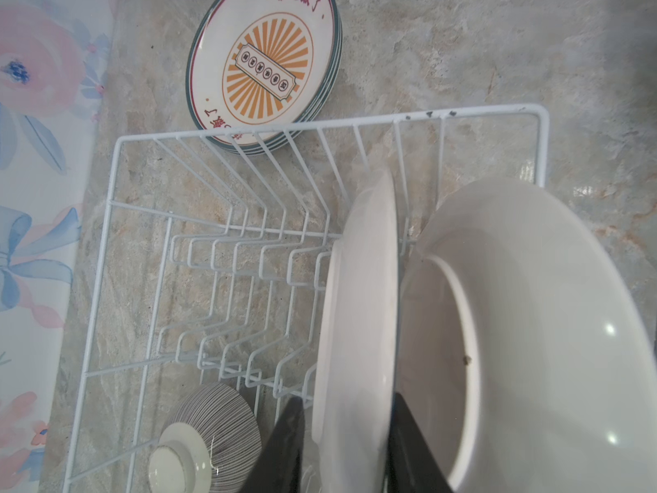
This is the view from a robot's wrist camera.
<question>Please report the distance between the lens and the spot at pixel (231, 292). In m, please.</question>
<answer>Roughly 0.34 metres from the viewpoint.</answer>
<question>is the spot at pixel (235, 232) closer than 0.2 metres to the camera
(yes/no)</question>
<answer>no</answer>
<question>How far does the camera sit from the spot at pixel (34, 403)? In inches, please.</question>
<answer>The spot at pixel (34, 403) sits about 18 inches away.</answer>
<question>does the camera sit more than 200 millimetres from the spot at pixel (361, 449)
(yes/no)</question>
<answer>no</answer>
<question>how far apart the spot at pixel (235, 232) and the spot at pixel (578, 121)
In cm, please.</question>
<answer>Close to 35 centimetres.</answer>
